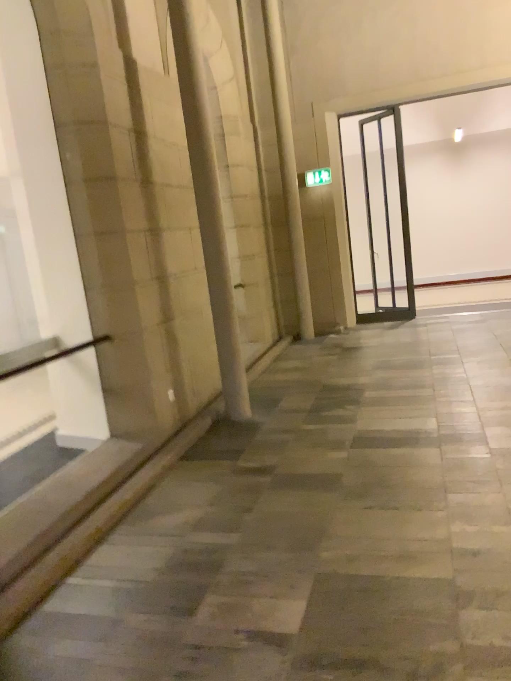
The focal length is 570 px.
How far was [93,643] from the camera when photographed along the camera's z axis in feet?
7.52

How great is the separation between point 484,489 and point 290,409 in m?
2.04

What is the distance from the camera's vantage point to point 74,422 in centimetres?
470

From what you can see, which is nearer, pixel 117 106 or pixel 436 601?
pixel 436 601

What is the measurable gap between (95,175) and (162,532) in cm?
256

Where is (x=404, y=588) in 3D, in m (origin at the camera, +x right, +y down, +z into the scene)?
(0.64, 1.08, 2.41)

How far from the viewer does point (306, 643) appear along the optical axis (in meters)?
2.16

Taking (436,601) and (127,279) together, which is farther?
(127,279)

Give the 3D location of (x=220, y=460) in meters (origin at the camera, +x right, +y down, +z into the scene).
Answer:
(-0.24, 0.90, 4.05)

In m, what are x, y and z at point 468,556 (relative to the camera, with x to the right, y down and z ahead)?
(0.97, 1.01, 2.58)

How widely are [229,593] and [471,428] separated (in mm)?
2275

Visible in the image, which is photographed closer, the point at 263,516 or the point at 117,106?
the point at 263,516

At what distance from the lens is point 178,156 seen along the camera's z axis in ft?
15.8

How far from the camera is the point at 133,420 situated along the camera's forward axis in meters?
4.52

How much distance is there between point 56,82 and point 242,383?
2.73 metres

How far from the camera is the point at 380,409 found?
4641 mm

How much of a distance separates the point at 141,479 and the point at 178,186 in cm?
251

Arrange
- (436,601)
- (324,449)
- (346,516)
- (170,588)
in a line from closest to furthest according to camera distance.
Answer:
1. (436,601)
2. (170,588)
3. (346,516)
4. (324,449)

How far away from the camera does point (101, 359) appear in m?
4.36

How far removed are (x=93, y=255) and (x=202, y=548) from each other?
2325mm

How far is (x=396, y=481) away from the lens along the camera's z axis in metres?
3.38

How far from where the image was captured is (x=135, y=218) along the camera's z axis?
4.47 metres

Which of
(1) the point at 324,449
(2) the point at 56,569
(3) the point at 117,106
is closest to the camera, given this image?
(2) the point at 56,569
